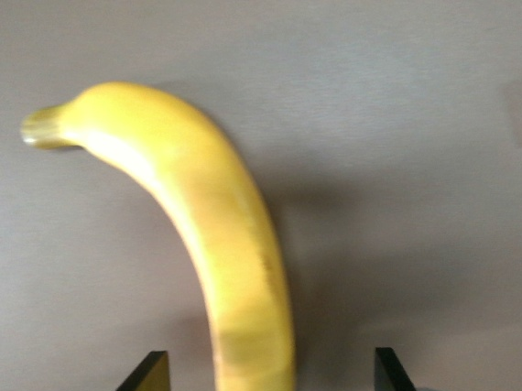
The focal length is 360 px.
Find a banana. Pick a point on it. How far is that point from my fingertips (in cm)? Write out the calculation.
Where the fingertips would meet: pixel (273, 357), depth ≈ 16.4 cm
Banana: pixel (229, 247), depth ≈ 14.3 cm
Forward = object depth - fingertip depth = 14.3 - 16.4 = -2.1 cm
Right of the fingertips ≈ -1.6 cm
Down from the fingertips ≈ -5.3 cm
Distance = √(forward² + right² + down²) = √((-2.1)² + (-1.6)² + (-5.3)²) = 5.9 cm
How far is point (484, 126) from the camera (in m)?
0.159
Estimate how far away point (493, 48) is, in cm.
15.2
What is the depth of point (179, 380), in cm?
19.5
